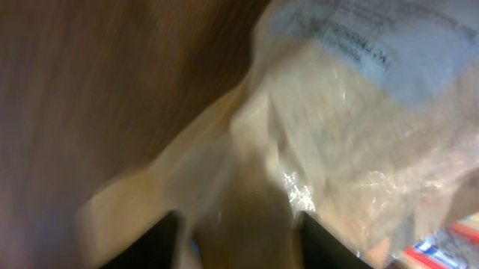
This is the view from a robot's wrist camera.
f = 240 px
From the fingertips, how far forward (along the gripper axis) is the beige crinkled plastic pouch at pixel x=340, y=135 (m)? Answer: 0.069m
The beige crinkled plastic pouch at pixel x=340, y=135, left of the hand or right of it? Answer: right
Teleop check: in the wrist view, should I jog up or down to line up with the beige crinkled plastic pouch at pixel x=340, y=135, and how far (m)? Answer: 0.006m up
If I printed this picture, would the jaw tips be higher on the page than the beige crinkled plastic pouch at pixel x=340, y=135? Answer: no
